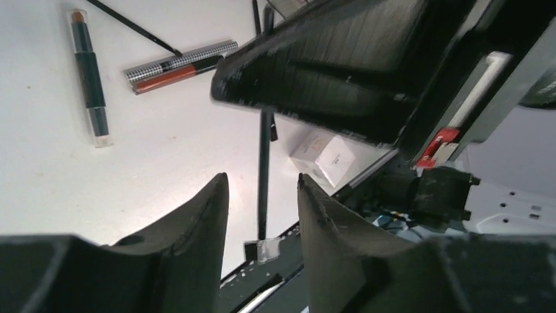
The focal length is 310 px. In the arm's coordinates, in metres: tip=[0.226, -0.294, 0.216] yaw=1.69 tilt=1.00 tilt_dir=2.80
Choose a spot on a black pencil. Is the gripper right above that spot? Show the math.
Black pencil: at (144, 33)
Where the gripper would land: (150, 155)
Gap right in the picture ≈ -0.007 m
Gap up in the picture ≈ 0.122 m
Picture right, in the arm's axes = (cos(yaw), sin(yaw)) = (cos(1.69), sin(1.69)) = (-0.119, 0.993)
Picture up, in the arm's axes = (-sin(yaw), cos(yaw)) = (-0.993, -0.119)
Move = gap right × picture right + gap up × picture up = -0.007 × (-0.119, 0.993) + 0.122 × (-0.993, -0.119) = (-0.120, -0.021) m
Goal = tip + move = (0.226, -0.294) + (-0.120, -0.021) = (0.106, -0.315) m
Distance to move = √((-0.120)² + (-0.021)²) = 0.122 m
Lined up (within 0.02 m)? 0.122 ≥ 0.02, so no
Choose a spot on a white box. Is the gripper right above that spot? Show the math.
White box: at (322, 157)
Where the gripper would land: (150, 155)
Gap right in the picture ≈ 0.197 m
Gap up in the picture ≈ -0.010 m
Picture right, in the arm's axes = (cos(yaw), sin(yaw)) = (cos(1.69), sin(1.69)) = (-0.119, 0.993)
Picture up, in the arm's axes = (-sin(yaw), cos(yaw)) = (-0.993, -0.119)
Move = gap right × picture right + gap up × picture up = 0.197 × (-0.119, 0.993) + (-0.010) × (-0.993, -0.119) = (-0.014, 0.197) m
Goal = tip + move = (0.226, -0.294) + (-0.014, 0.197) = (0.212, -0.097) m
Distance to move = √((-0.014)² + 0.197²) = 0.197 m
Lined up (within 0.02 m)? 0.197 ≥ 0.02, so no
